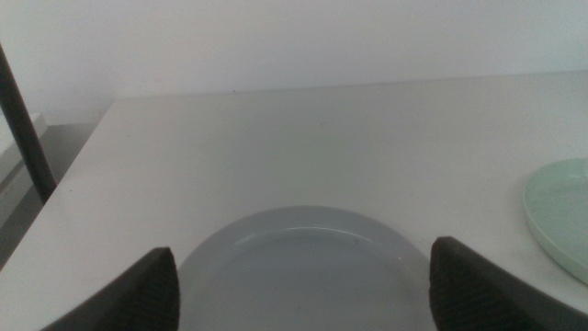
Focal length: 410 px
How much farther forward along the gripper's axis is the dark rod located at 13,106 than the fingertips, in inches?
I'd say 11.1 inches.
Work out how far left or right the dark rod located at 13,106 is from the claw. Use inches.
10.3 inches left, approximately.
